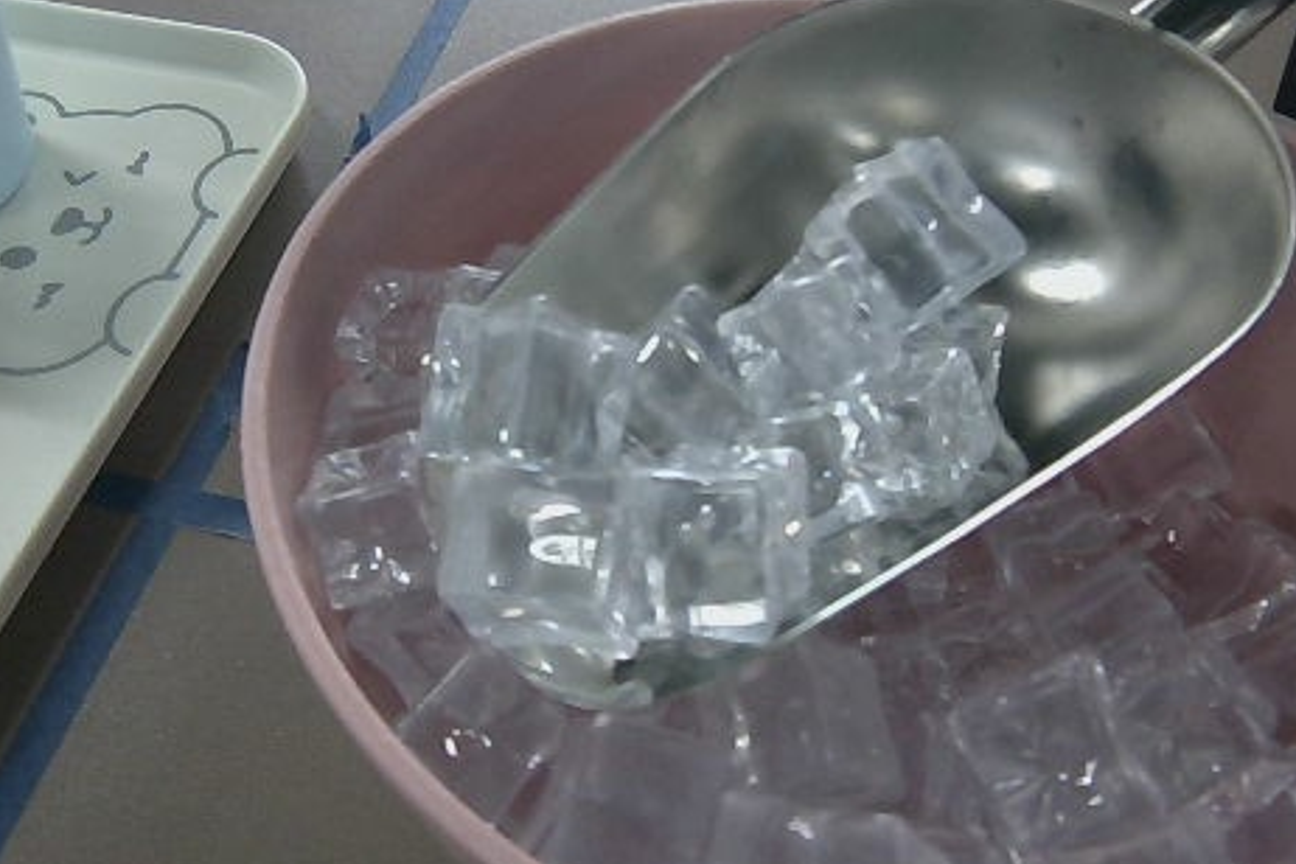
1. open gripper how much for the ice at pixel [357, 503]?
1.7 centimeters
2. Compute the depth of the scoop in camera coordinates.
21.3 centimeters
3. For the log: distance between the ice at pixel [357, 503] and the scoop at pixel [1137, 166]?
13.7 centimeters
